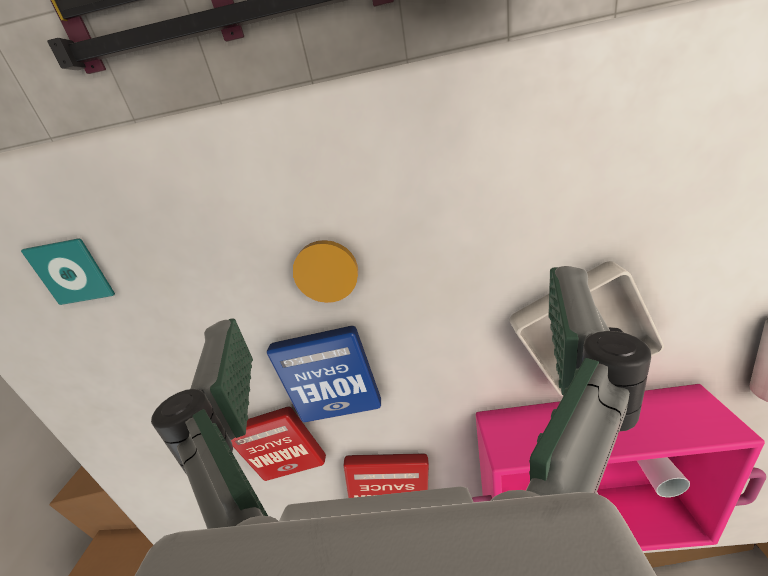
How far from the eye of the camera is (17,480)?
1.559 metres

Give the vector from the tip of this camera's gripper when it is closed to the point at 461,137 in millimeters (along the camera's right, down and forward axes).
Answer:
(99, -211, 300)

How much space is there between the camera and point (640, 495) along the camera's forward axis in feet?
2.492

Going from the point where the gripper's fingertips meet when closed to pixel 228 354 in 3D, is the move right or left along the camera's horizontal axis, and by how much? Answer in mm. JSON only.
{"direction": "left", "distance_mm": 63}

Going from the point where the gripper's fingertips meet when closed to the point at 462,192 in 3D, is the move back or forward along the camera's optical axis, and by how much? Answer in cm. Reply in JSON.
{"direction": "forward", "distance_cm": 33.4}

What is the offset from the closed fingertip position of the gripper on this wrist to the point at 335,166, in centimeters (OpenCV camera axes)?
(-6.9, -17.9, 31.8)

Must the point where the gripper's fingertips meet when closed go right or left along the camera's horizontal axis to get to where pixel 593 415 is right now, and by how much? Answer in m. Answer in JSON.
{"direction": "right", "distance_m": 0.048}

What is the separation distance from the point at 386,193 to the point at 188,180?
0.277 m

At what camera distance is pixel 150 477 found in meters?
0.791

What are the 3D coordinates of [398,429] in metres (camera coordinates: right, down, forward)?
(0.030, 0.291, 0.714)

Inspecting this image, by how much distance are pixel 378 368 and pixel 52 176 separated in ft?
1.858

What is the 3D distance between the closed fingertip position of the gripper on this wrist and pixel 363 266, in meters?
0.392

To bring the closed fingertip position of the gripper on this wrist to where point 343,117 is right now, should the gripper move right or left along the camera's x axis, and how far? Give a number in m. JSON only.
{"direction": "left", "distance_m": 0.055}

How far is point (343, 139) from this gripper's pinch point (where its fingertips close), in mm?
372

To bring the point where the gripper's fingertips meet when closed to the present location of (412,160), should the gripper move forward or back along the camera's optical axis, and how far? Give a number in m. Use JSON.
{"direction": "forward", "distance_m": 0.314}

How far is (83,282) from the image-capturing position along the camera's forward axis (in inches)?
21.73

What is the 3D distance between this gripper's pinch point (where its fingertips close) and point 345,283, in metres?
0.389

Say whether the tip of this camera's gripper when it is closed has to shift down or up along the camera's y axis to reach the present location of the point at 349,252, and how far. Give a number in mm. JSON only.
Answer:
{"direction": "up", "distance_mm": 67}

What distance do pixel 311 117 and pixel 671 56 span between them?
1.452ft

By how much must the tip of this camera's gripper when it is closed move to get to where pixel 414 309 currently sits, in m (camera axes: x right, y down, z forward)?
(0.048, 0.023, 0.423)
